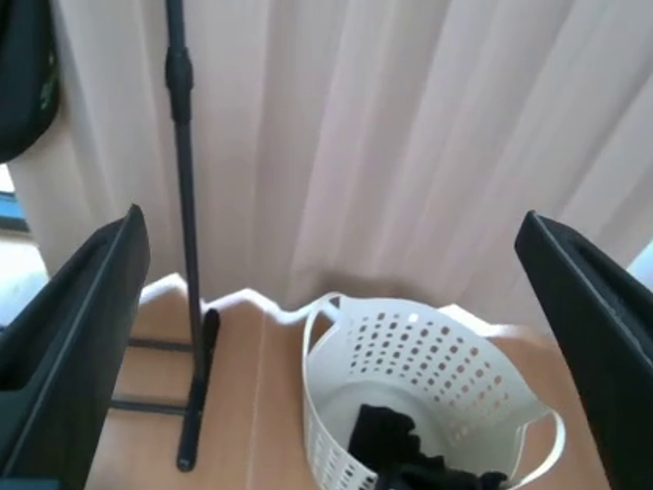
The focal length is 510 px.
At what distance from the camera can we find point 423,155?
99.3 cm

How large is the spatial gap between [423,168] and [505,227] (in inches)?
10.97

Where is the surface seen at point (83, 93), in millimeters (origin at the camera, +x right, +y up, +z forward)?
(-433, 271, 876)

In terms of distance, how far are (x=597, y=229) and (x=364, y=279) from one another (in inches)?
21.32

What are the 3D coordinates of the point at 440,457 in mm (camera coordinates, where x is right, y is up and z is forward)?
(261, -488, 1159)

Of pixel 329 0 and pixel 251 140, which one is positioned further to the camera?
pixel 251 140

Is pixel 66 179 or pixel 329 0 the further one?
pixel 66 179

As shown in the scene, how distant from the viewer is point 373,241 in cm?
117.2

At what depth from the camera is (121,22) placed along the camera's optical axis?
0.833 m

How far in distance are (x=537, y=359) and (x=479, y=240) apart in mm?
460

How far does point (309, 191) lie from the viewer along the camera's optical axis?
1.062 m

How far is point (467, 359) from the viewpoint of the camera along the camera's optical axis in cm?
108.4

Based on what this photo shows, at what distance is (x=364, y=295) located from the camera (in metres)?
1.320

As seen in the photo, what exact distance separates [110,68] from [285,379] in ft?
2.644

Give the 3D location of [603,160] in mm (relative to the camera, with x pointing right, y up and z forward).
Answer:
(543, 166, 1020)

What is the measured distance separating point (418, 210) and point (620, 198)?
1.388 feet

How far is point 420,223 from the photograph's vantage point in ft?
3.774

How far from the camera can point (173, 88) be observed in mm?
602

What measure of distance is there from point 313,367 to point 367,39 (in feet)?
1.986

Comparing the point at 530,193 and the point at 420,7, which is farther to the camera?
the point at 530,193

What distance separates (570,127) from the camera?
96.1 centimetres
